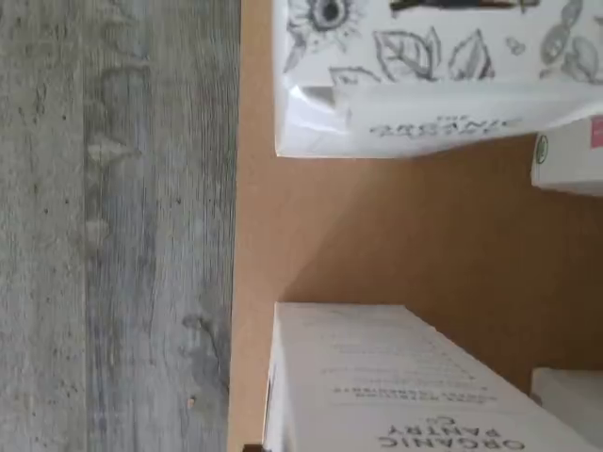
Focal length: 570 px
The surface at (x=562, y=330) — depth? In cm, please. 28.7 cm
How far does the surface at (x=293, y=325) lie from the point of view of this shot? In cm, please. 22.8 cm
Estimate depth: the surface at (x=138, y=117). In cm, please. 33.6 cm
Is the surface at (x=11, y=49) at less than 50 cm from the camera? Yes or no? Yes
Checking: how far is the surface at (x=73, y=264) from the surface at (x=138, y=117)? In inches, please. 3.7 in
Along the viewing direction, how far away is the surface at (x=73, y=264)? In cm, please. 33.9 cm
